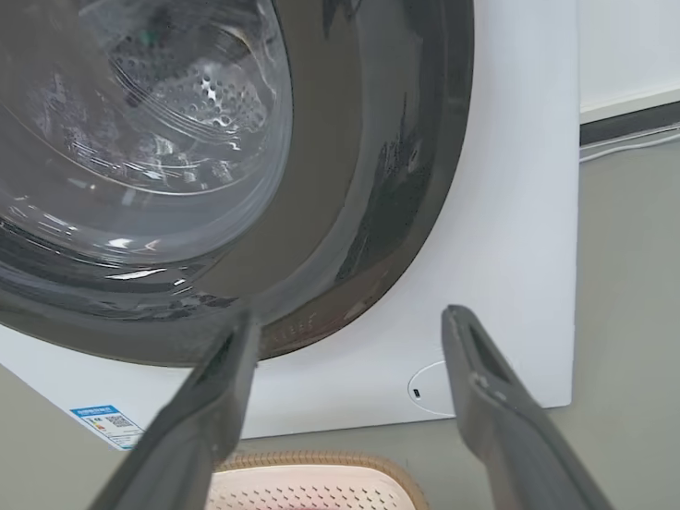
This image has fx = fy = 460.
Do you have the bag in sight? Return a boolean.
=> false
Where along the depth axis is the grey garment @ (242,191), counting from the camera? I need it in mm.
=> I don't see the grey garment anywhere in the frame.
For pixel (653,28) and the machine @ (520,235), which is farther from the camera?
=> pixel (653,28)
